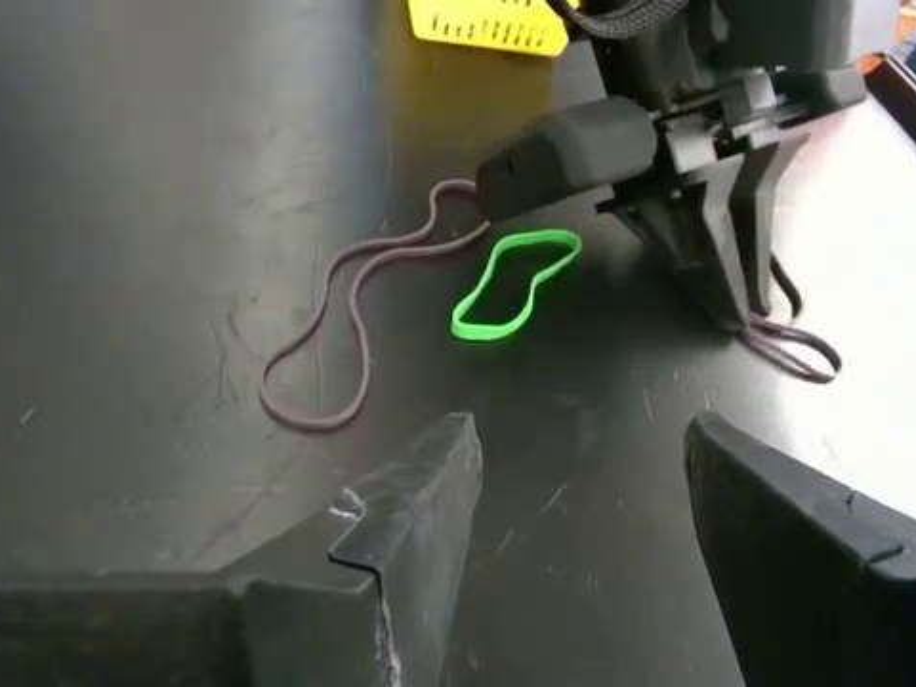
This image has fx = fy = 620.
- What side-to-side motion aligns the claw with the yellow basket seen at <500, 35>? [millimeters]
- Around 32 mm left.
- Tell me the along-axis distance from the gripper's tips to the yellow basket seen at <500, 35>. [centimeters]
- 31.1 cm along the approach axis.
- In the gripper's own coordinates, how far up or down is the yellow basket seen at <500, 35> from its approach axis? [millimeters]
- It's 98 mm up.
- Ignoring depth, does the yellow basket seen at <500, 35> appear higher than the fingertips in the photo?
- Yes.
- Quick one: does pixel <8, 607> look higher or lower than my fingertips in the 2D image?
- Pixel <8, 607> is lower in the 2D image.
